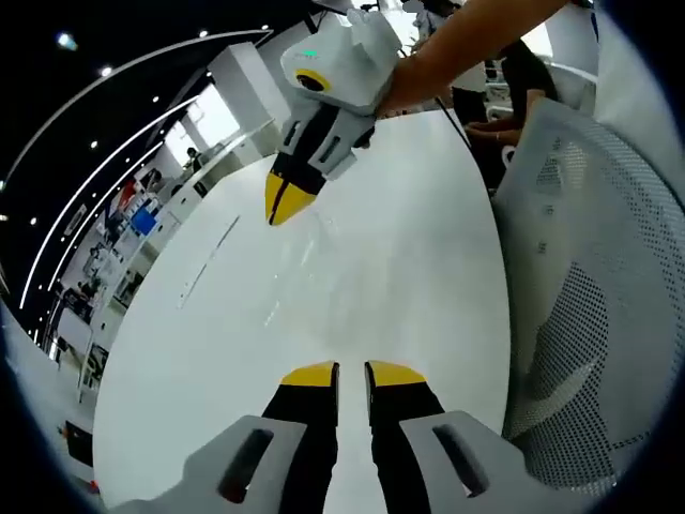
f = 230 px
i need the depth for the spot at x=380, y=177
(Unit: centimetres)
41.1 cm.
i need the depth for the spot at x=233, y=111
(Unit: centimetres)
367.4 cm.
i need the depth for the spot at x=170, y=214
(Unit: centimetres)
178.2 cm.
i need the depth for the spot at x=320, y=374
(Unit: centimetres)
8.8 cm.
